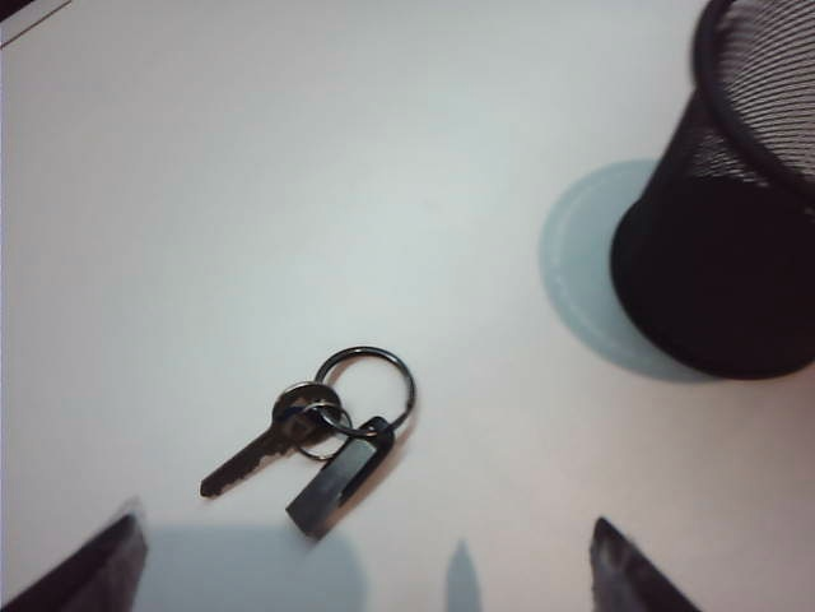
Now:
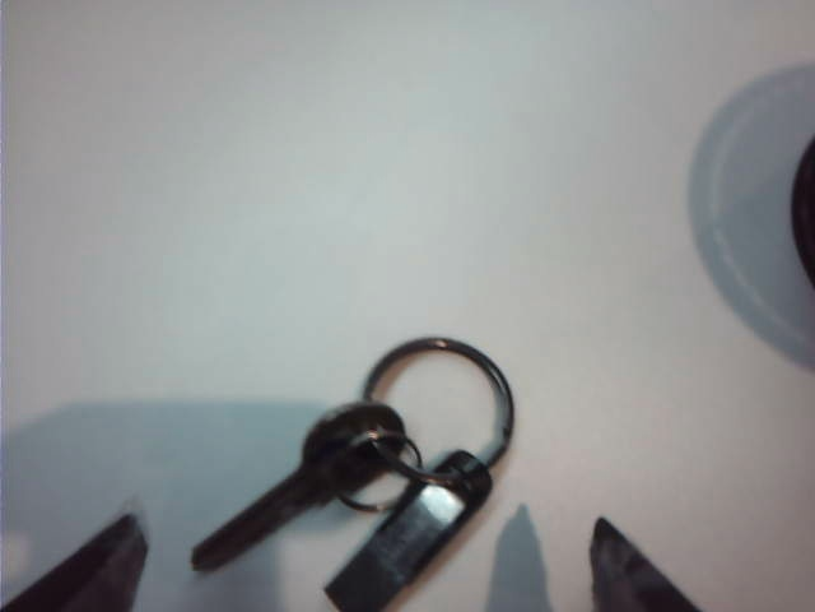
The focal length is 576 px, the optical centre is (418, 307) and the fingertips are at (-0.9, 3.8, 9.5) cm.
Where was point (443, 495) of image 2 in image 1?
[364, 444]
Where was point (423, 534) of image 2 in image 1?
[350, 469]
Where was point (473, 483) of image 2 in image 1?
[382, 436]
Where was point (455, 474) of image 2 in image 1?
[371, 430]
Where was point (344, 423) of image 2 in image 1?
[299, 396]
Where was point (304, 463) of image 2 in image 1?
[273, 422]
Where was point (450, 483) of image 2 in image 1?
[367, 436]
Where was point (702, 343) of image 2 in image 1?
[546, 351]
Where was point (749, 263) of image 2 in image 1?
[579, 296]
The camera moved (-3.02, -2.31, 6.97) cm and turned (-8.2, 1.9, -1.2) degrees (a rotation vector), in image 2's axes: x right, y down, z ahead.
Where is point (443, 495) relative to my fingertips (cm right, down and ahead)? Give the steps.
In image 1: (364, 444)
Lens distortion: small
Without the rotation = (364, 444) rotated by (8.2, -1.9, 1.2) degrees = (344, 358)
Shift in y = 358 - 495 = -137 px
Pixels from centre = 358 - 307 = 51 px
Depth = (focal length × move down - pixels from centre × move ahead) / shift = (576 × (-2.31) - 51 × 6.97) / (-137) = (-1330.56 - 355.47) / (-137) = -1686.03 / (-137) = 12.3 cm
Right of the camera = (x - centre x) × depth / focal length = (443 - 418) × 12.3 / 576 = 0.5 cm
Down from the camera = (y - centre y) × depth / focal length = (495 - 307) × 12.3 / 576 = 4.0 cm
Offset = (right, down, depth) - fingertips = (0.5, 4.0, 12.3) - (-0.9, 3.8, 9.5) = (1.4, 0.2, 2.8) cm
Would closing now pinch that exact spot? no
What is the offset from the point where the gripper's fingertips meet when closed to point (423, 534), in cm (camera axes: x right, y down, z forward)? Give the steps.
In image 1: (350, 469)
Lens distortion: small
Without the rotation = (350, 469) rotated by (8.2, -1.9, 1.2) degrees = (330, 382)
Shift in y = 382 - 534 = -152 px
Pixels from centre = 382 - 307 = 75 px
Depth = (focal length × move down - pixels from centre × move ahead) / shift = (576 × (-2.31) - 75 × 6.97) / (-152) = (-1330.56 - 522.75) / (-152) = -1853.31 / (-152) = 12.2 cm
Right of the camera = (x - centre x) × depth / focal length = (423 - 418) × 12.2 / 576 = 0.1 cm
Down from the camera = (y - centre y) × depth / focal length = (534 - 307) × 12.2 / 576 = 4.8 cm
Offset = (right, down, depth) - fingertips = (0.1, 4.8, 12.2) - (-0.9, 3.8, 9.5) = (1.0, 1.0, 2.7) cm
Would closing now pinch that exact spot? no
